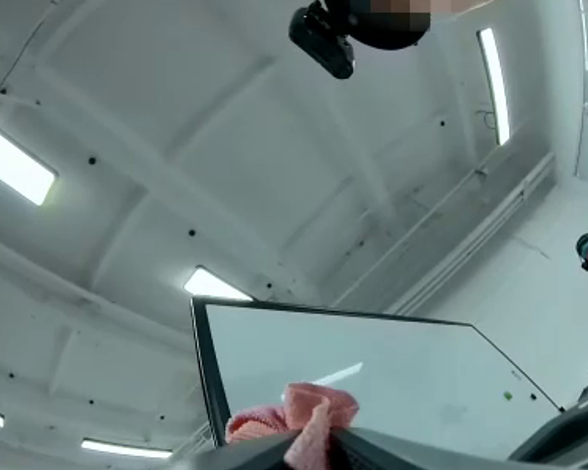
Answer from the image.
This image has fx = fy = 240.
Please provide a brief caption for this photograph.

Pink cloth before a dark-framed whiteboard

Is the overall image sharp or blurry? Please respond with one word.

Blurry

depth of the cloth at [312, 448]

0.07 m.

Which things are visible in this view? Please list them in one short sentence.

The view shows a pink cloth, a dark-framed whiteboard, a pale ceiling with bright light fixtures, and a black object at the top edge.

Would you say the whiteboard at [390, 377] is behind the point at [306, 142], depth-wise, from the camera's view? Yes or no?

No.

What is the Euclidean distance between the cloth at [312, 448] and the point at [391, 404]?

0.29 m.

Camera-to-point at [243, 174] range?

2.25 m.

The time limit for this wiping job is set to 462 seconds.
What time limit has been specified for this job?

The specified time limit is 462 seconds.

